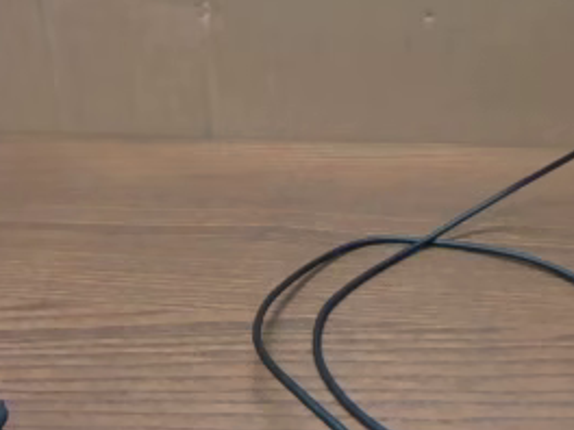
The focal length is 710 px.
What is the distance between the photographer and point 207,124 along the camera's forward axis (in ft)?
2.16

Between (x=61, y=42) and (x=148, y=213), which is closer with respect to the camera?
(x=148, y=213)

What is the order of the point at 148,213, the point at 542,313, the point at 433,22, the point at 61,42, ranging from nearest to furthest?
1. the point at 542,313
2. the point at 148,213
3. the point at 433,22
4. the point at 61,42

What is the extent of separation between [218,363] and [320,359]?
0.06m

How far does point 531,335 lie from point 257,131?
340 millimetres

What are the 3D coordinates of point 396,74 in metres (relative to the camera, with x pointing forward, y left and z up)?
(0.605, -0.096, 0.123)

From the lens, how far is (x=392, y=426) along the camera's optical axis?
34.3 cm

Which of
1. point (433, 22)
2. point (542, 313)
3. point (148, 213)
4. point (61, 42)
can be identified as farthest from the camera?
point (61, 42)

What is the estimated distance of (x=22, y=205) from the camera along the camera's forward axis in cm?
56.2

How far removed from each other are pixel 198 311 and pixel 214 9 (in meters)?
0.29

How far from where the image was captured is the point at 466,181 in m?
0.56

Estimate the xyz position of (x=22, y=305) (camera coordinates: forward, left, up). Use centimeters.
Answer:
(44.5, 16.1, -5.4)

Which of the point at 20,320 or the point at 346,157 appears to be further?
the point at 346,157

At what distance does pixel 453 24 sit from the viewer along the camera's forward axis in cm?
57.6

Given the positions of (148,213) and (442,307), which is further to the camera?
(148,213)

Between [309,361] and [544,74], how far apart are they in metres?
0.35

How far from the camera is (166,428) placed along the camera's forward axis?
0.35 meters

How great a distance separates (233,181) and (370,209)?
12.2 cm

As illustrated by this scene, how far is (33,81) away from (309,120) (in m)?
0.26

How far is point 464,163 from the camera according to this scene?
591 millimetres

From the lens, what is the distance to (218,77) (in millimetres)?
634

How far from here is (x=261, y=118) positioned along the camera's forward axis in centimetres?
64.6

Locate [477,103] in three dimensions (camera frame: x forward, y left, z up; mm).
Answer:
(604, -167, 98)
